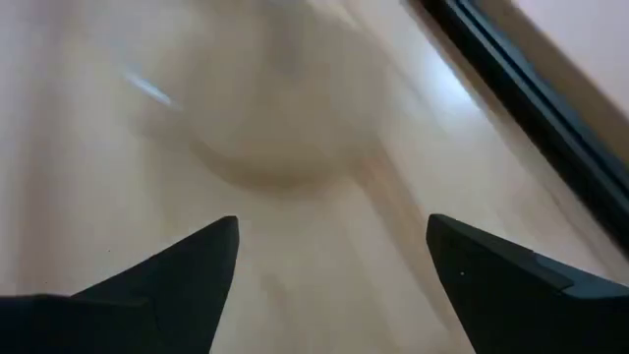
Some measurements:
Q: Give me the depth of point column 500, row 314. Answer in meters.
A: approx. 0.074 meters
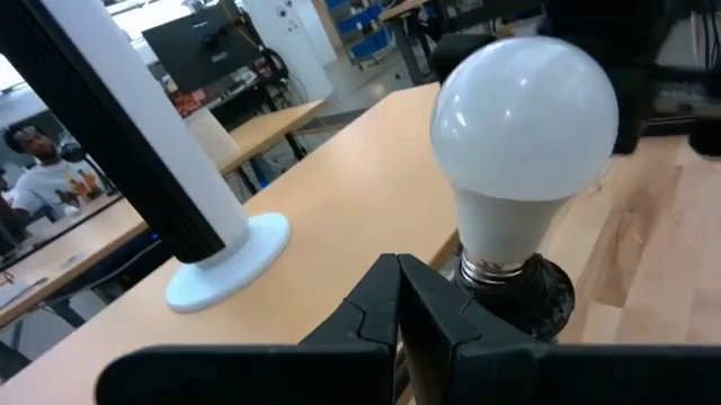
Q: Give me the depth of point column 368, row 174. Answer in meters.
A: approx. 0.853 meters
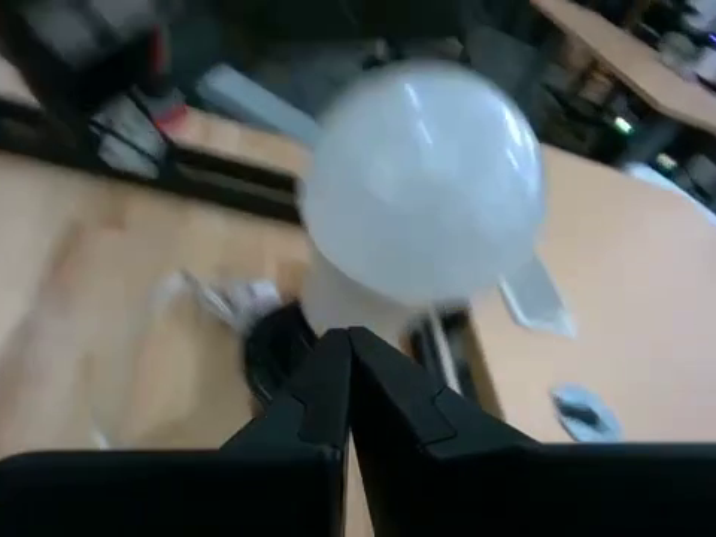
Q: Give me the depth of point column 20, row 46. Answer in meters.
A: approx. 0.122 meters
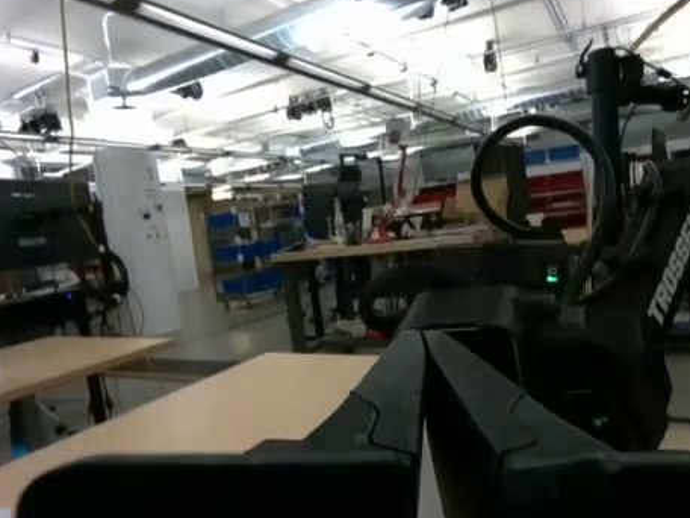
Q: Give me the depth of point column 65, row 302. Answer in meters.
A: approx. 2.371 meters
